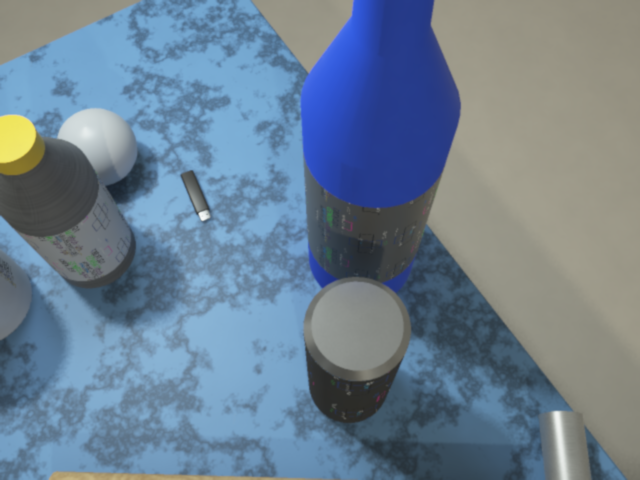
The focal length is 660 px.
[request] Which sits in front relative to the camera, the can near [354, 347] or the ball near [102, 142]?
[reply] the can
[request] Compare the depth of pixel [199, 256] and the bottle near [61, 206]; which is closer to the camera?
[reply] the bottle near [61, 206]
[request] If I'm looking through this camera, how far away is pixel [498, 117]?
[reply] 1.266 m
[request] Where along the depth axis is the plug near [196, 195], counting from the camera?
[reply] 0.498 m
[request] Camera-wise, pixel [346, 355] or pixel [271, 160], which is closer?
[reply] pixel [346, 355]
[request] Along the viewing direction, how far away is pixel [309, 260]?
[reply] 0.471 m
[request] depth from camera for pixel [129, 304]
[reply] 0.468 m
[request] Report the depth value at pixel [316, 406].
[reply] 0.433 m
